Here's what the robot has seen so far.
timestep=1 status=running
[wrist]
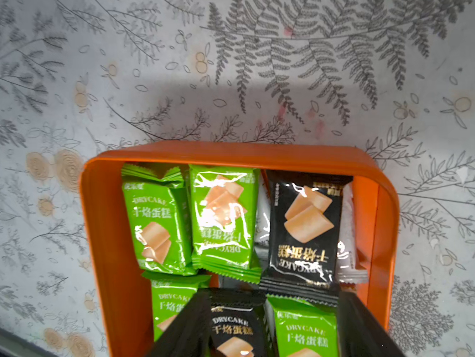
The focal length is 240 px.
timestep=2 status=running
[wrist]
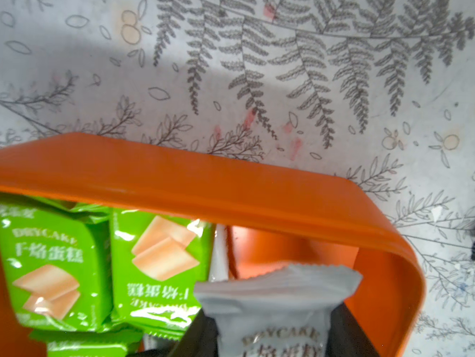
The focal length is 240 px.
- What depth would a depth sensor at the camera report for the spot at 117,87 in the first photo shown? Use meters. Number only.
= 0.209
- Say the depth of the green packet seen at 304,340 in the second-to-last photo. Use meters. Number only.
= 0.167
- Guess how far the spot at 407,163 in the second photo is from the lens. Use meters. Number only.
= 0.120
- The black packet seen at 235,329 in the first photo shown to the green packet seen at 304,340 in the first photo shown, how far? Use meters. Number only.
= 0.050
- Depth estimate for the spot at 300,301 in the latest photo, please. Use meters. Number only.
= 0.076
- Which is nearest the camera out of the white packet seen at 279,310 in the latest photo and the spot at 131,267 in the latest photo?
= white packet seen at 279,310 in the latest photo
